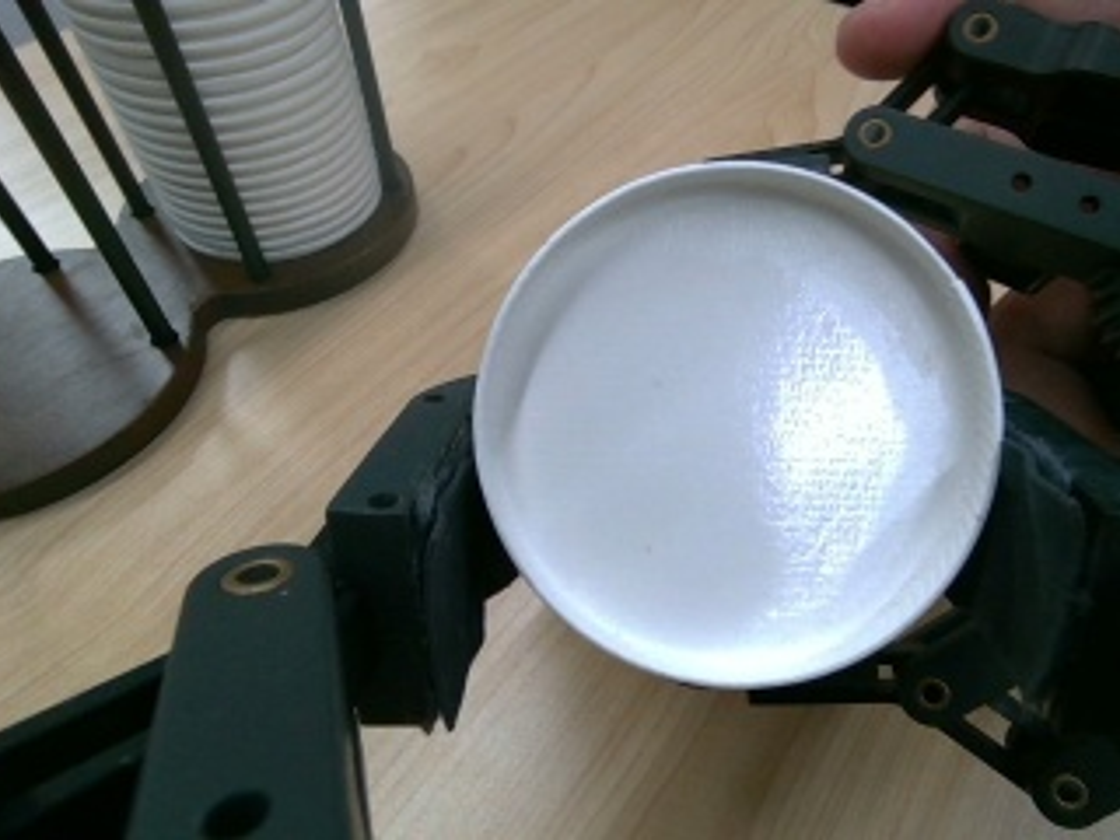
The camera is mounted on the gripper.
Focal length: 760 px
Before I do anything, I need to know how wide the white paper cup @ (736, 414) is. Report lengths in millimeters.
I'd estimate 57 millimeters.
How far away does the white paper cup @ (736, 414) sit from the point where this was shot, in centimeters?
I'd say 8.6 centimeters.
